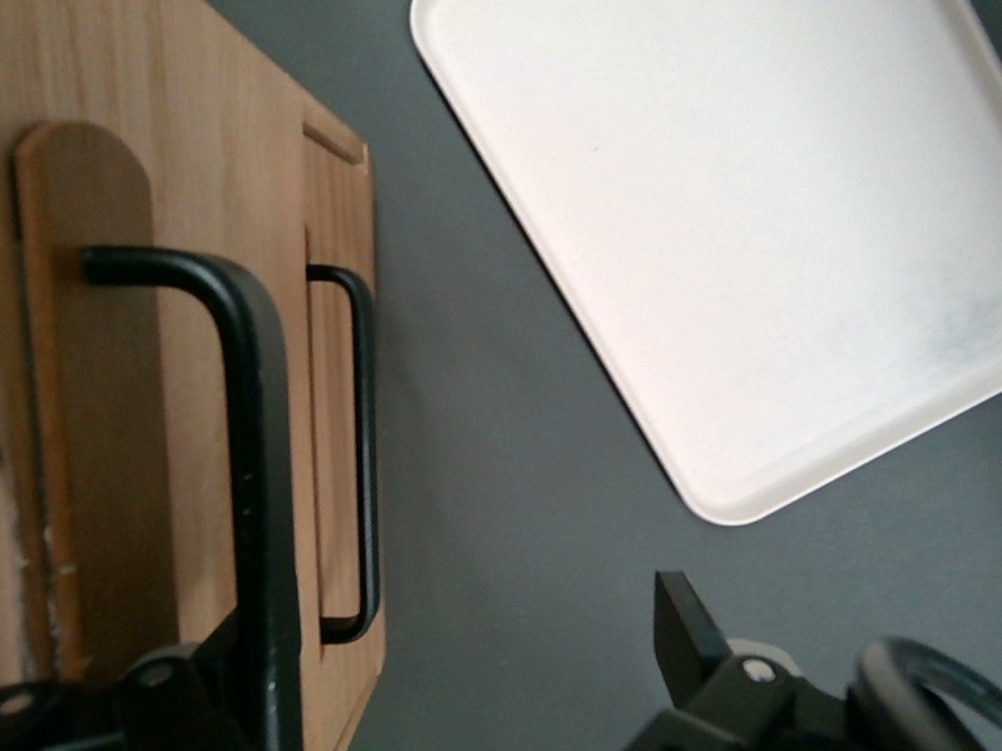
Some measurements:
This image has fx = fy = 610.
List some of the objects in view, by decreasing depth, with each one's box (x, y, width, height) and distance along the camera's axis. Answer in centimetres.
white tray: [412, 0, 590, 524], 35.7 cm
wooden cabinet: [0, 0, 385, 749], 19.0 cm

